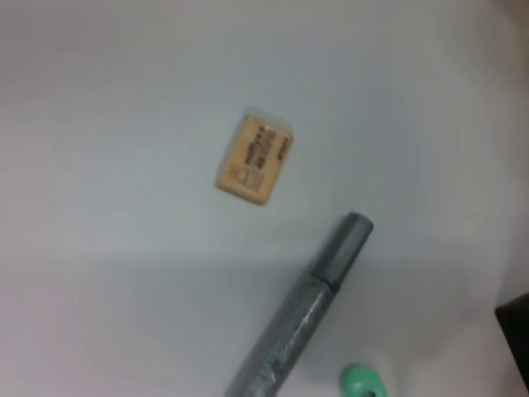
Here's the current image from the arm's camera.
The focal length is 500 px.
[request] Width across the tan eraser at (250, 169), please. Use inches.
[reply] 0.9 in
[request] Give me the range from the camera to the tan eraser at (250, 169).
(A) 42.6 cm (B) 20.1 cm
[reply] B
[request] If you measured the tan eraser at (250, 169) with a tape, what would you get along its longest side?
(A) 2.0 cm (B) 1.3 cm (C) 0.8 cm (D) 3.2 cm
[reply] D
